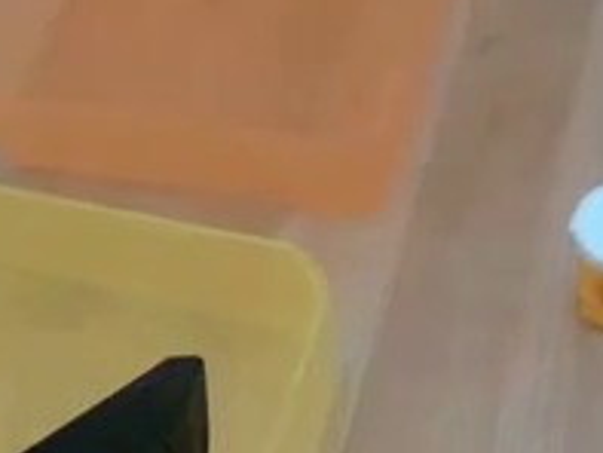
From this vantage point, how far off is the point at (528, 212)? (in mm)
Close to 355mm.

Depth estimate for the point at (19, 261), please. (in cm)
I'd estimate 38.3cm.

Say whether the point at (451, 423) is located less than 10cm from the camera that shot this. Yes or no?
No

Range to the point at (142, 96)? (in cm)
Around 41.2cm.

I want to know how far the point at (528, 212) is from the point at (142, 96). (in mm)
I get 165mm.

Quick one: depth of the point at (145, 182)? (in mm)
That's 389mm.

